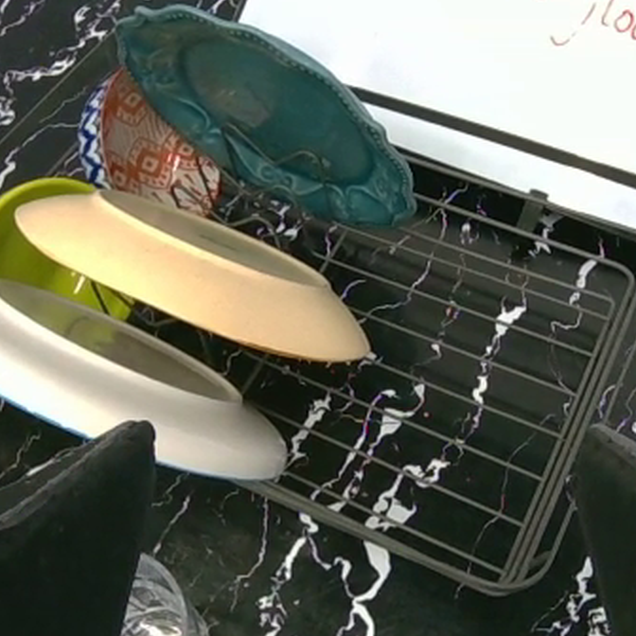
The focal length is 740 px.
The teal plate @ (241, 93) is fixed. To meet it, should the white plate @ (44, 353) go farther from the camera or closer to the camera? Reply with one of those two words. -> farther
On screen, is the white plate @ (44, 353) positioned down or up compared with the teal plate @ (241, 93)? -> down
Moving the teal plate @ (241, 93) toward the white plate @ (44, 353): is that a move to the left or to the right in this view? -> left
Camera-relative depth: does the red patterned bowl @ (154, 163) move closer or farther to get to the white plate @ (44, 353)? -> closer
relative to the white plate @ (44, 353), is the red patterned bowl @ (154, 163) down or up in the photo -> up
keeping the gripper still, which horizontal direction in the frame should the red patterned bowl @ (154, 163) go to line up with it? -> right
